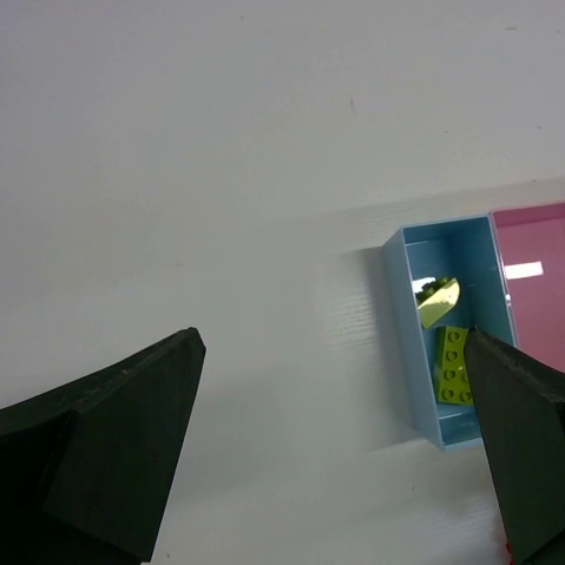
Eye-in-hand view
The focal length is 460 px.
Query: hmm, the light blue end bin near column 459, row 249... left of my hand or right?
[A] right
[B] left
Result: [A] right
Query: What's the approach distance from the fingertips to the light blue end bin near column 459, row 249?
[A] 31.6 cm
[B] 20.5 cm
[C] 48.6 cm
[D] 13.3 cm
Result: [B] 20.5 cm
